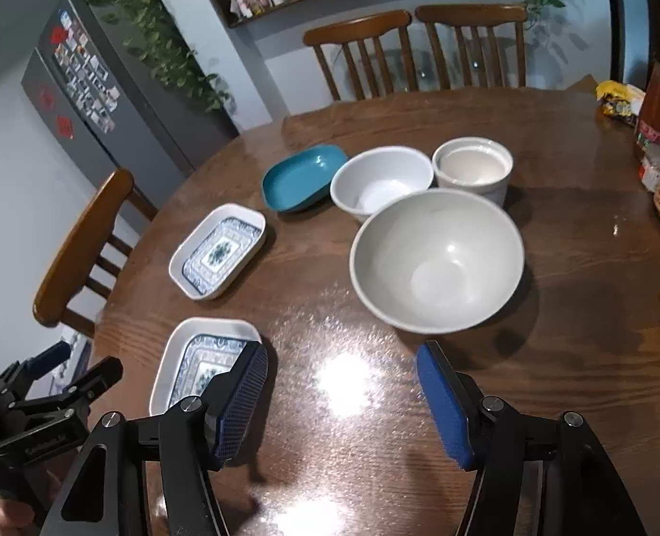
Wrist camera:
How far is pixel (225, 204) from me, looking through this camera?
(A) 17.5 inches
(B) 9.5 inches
A
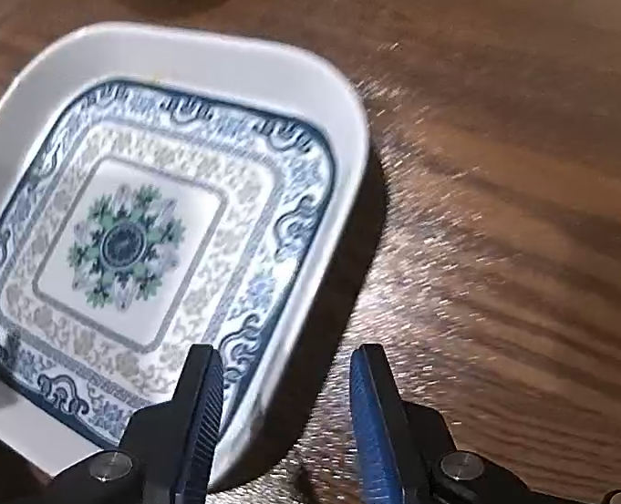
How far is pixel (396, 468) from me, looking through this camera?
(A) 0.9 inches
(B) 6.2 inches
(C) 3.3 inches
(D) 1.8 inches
C
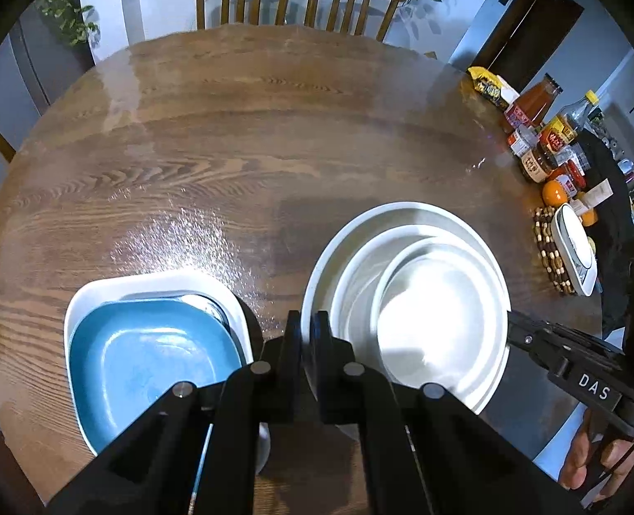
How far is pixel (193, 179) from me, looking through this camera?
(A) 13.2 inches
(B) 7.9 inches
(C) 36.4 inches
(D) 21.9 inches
B
